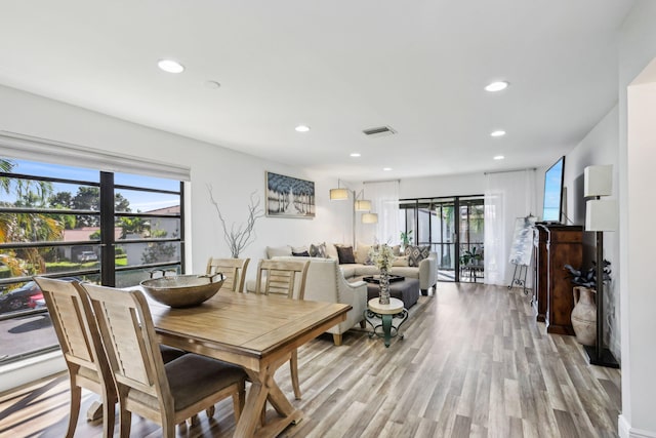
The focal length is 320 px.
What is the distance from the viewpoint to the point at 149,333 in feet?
4.72

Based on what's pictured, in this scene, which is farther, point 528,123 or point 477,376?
point 528,123

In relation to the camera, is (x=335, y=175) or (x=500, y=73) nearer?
(x=500, y=73)

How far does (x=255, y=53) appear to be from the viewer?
2143 millimetres

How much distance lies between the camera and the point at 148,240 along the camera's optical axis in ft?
12.5

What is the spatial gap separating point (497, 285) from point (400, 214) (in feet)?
8.65

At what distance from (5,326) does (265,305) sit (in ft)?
8.06

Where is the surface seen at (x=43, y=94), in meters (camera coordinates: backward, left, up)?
(-2.80, 2.47, 1.08)

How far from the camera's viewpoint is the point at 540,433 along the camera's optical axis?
202 cm

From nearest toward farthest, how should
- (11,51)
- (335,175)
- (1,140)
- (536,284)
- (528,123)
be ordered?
(11,51) → (1,140) → (528,123) → (536,284) → (335,175)

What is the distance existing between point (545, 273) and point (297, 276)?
11.1 ft

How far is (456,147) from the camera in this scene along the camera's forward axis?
474 centimetres

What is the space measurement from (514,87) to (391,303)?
243 cm

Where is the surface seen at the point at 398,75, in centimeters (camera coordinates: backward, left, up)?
(-245, -53, 109)

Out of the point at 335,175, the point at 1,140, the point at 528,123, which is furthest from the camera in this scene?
the point at 335,175

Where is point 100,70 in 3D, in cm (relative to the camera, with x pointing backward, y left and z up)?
(-235, 166, 109)

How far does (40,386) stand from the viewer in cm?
273

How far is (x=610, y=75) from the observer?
8.17ft

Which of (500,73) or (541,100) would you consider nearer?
(500,73)

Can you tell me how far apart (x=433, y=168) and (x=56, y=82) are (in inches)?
231

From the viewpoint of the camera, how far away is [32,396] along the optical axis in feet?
8.39

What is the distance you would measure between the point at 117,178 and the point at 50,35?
1.88m

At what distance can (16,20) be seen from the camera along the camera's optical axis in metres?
1.78
